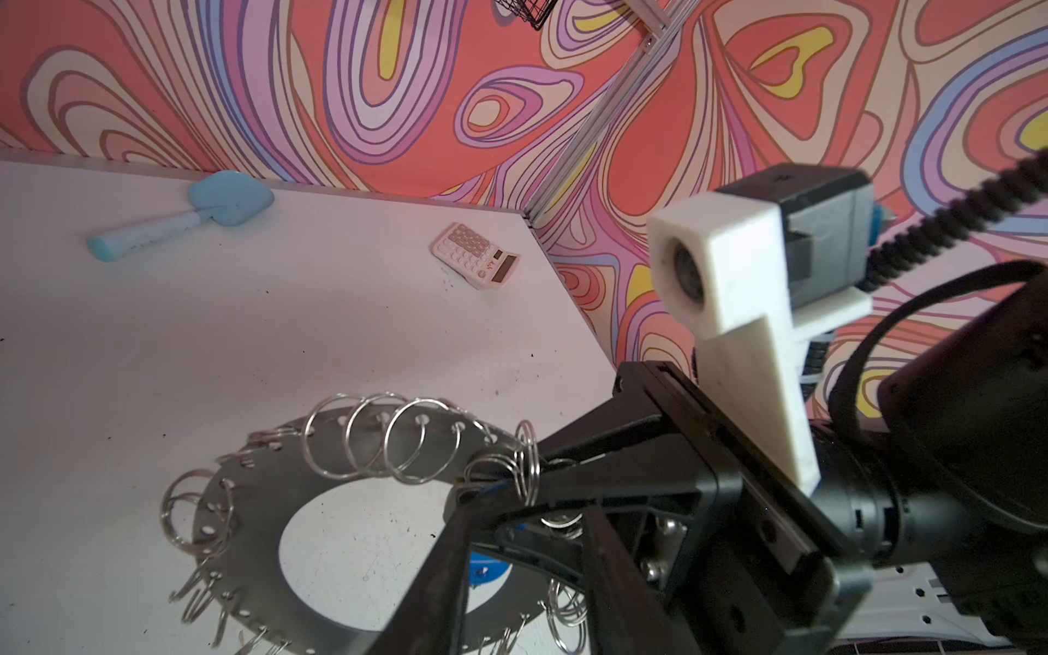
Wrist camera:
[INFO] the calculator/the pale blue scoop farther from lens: The calculator
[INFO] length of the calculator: 147 mm
